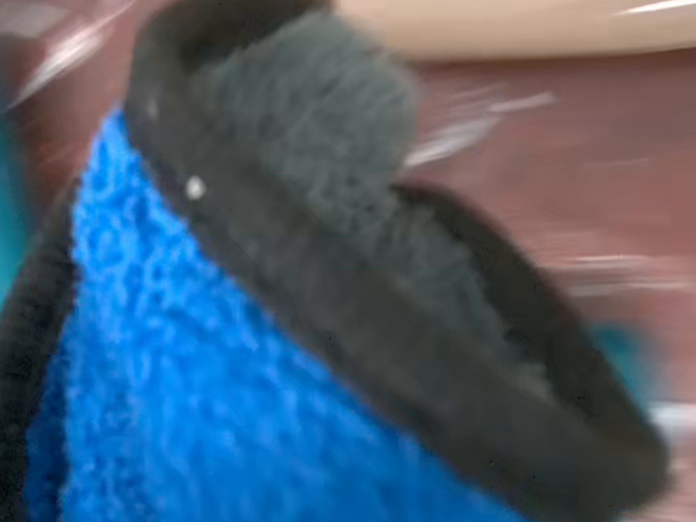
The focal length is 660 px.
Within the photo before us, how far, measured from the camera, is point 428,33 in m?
0.23

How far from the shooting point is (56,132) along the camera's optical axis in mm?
264

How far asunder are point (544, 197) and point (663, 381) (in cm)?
6.6

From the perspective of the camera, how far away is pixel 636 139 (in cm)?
24.8

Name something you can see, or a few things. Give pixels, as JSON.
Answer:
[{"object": "cloth", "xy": [276, 405]}]

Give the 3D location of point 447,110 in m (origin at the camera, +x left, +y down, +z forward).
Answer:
(-0.033, -0.051, 0.252)

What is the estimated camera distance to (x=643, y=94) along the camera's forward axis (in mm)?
247

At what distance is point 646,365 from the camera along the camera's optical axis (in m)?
0.25

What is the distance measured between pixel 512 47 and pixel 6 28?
0.21 metres

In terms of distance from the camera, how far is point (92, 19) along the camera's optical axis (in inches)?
10.30

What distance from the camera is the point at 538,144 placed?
250 millimetres

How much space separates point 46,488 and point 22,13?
0.849 ft

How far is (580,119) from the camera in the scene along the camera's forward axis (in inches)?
9.79

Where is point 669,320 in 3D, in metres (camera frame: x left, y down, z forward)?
(-0.099, 0.017, 0.249)
